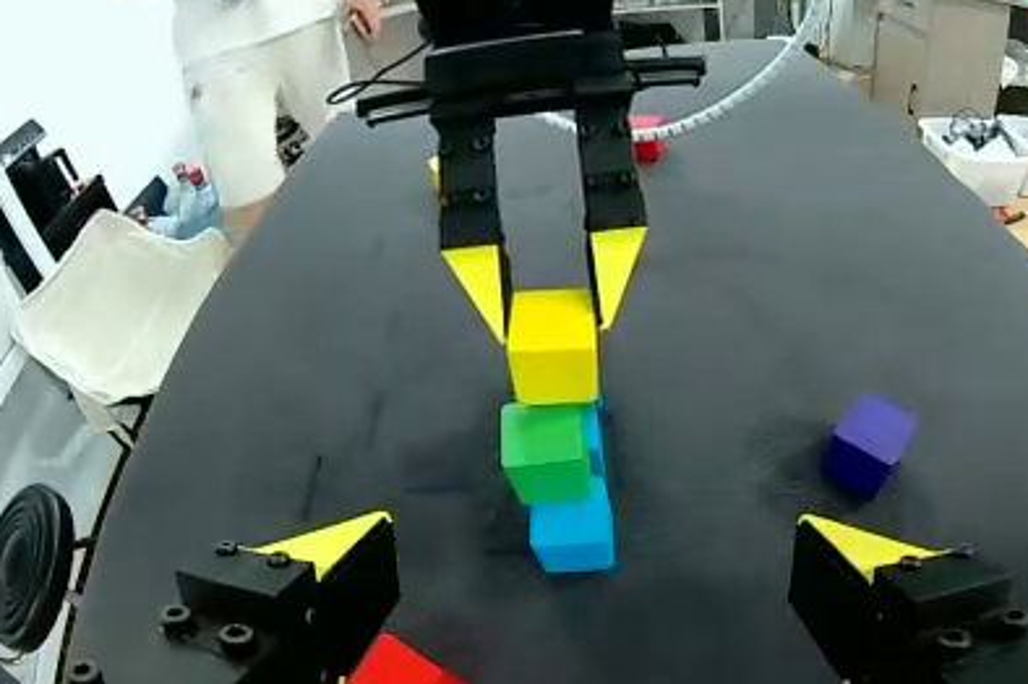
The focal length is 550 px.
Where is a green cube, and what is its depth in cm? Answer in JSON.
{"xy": [546, 439], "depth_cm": 20.0}
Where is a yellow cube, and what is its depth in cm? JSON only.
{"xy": [551, 361], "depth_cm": 19.1}
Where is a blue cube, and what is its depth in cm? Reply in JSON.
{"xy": [570, 531], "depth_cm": 20.3}
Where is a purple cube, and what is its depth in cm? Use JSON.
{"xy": [875, 429], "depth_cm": 21.5}
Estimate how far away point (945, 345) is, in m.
0.28
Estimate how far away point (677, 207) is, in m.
0.41
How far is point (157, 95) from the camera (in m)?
1.73
